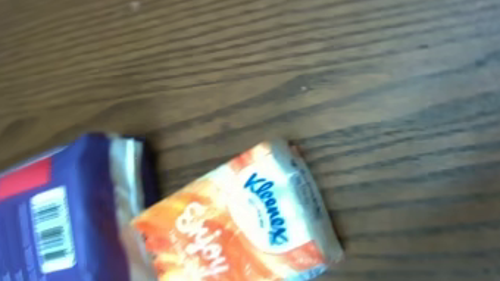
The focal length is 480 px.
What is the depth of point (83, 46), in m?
0.263
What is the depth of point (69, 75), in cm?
26.9
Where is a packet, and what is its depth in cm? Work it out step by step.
Location: (240, 237)
Opposite edges: (155, 269), (320, 195)
Apparent size = sqrt((320 - 155)^2 + (269 - 195)^2) = 181 px
Actual size ≈ 7.4 cm
Depth = focal length * actual size / apparent size = 480 * 7.4 / 181 = 19.6 cm
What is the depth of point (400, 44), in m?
0.178
